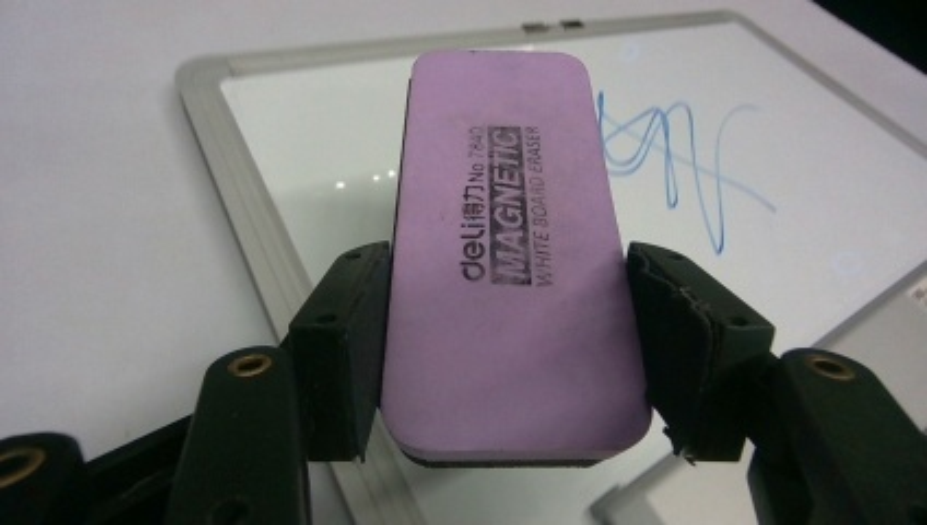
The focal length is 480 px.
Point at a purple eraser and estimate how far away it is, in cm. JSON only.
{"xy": [512, 370], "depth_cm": 8.5}
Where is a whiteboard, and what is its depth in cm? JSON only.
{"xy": [768, 178], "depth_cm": 27.9}
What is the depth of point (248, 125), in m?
0.211
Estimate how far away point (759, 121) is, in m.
0.316
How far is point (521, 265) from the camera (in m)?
0.094
